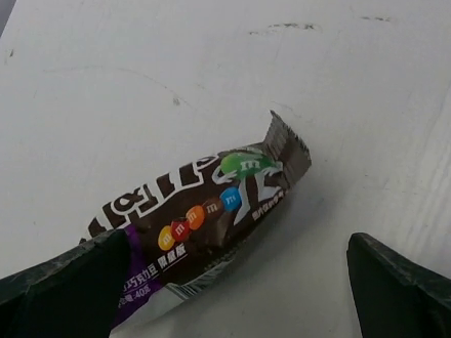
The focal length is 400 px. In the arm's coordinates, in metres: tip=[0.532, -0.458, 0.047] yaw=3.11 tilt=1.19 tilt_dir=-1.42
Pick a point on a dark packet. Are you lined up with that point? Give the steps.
Dark packet: at (187, 220)
Going straight down, the gripper lands at: (236, 241)
Error right in the image ≈ -0.009 m
Error up in the image ≈ 0.006 m
Image right, in the arm's axes = (cos(yaw), sin(yaw)) = (cos(3.11), sin(3.11)) = (-1.000, 0.032)
Image up, in the arm's axes = (-sin(yaw), cos(yaw)) = (-0.032, -1.000)
Move = error right · image right + error up · image up = -0.009 · (-1.000, 0.032) + 0.006 · (-0.032, -1.000) = (0.009, -0.006) m
Goal = tip + move = (0.532, -0.458) + (0.009, -0.006) = (0.541, -0.464) m
Length of the move = √(0.009² + (-0.006)²) = 0.011 m
Lined up (within 0.02 m)? 0.011 < 0.02, so yes
